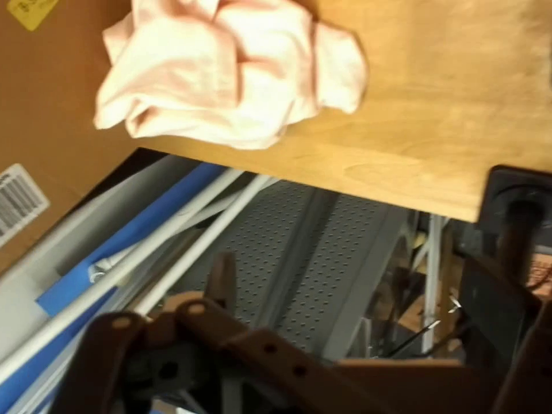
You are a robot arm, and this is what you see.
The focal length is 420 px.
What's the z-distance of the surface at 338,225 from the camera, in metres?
In camera coordinates, the surface at 338,225 has a depth of 1.219 metres.
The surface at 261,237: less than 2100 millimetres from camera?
Yes
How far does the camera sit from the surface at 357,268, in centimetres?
Looking through the camera, the surface at 357,268 is about 111.2 centimetres away.
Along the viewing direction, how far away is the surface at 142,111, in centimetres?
The z-distance from the camera to the surface at 142,111 is 37.5 centimetres.
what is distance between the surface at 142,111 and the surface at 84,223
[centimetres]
The segment joining the surface at 142,111 and the surface at 84,223 has a length of 99.8 centimetres.
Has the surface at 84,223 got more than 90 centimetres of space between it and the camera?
Yes
